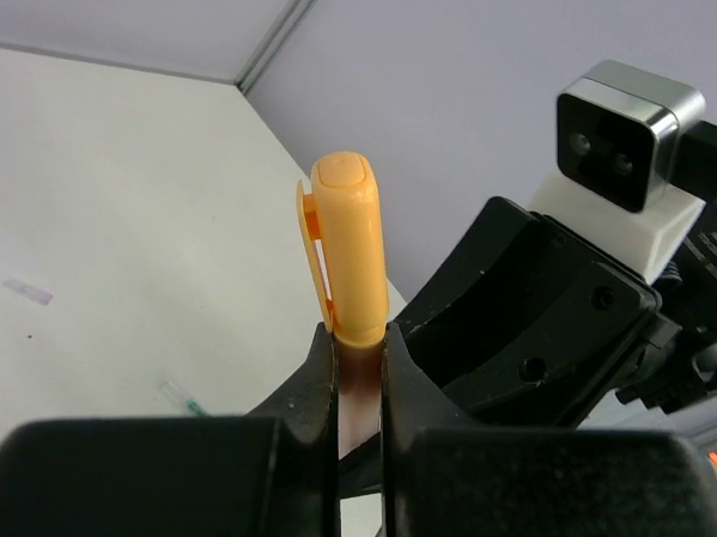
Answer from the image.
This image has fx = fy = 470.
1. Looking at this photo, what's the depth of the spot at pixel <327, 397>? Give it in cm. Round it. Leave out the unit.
9
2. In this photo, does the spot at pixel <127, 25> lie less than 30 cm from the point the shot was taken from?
No
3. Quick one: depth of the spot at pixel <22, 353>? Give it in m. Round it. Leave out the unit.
0.37
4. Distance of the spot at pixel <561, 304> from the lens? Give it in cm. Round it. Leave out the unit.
16
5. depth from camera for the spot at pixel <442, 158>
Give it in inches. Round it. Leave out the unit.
33
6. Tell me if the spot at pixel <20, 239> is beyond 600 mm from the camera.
No
